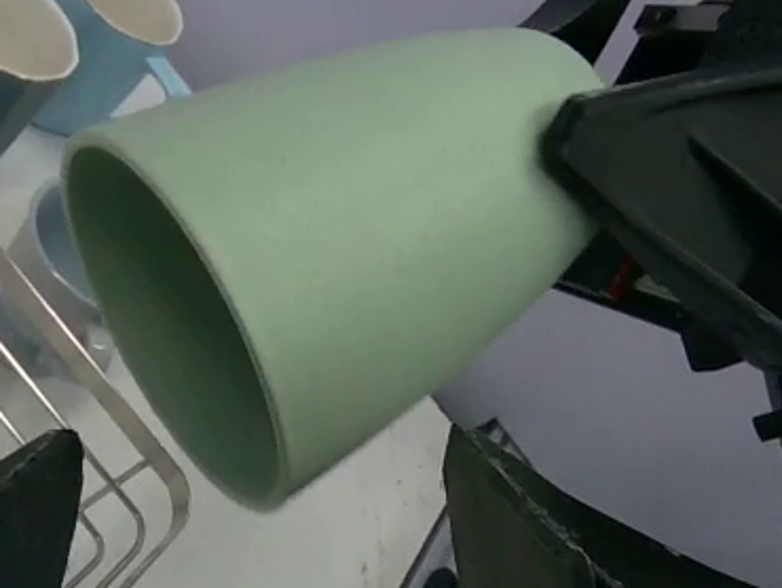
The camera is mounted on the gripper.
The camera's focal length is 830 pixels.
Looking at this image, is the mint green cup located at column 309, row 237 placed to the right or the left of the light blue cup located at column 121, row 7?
right
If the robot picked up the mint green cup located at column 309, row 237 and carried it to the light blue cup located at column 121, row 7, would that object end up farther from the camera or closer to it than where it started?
farther
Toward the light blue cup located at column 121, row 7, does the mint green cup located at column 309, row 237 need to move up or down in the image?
up
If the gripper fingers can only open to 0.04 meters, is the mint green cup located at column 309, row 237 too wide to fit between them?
yes
